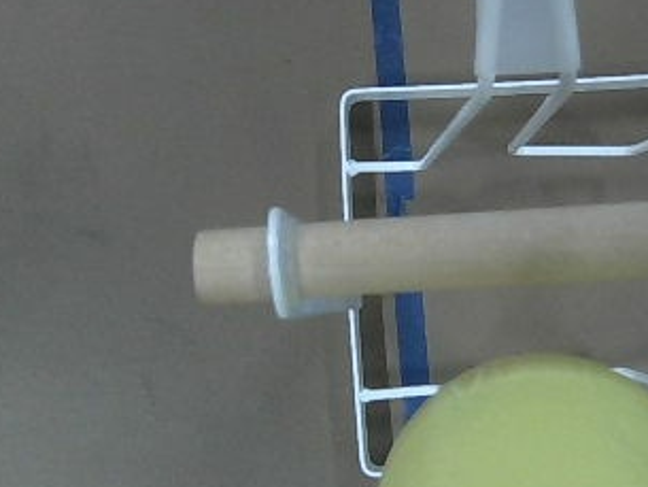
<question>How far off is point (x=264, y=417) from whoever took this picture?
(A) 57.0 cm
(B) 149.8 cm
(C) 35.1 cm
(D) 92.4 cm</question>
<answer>(C)</answer>
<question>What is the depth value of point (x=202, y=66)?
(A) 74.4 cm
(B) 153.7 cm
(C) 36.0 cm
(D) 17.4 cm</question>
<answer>(C)</answer>
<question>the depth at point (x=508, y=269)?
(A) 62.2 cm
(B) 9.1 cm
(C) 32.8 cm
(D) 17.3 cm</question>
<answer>(D)</answer>
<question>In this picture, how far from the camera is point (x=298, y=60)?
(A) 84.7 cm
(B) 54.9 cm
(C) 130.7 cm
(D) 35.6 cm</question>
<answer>(D)</answer>
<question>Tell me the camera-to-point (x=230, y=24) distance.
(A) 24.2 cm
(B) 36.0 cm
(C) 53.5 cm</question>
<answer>(B)</answer>
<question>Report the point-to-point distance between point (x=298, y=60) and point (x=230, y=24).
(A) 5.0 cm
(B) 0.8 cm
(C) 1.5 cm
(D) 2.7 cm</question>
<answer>(D)</answer>
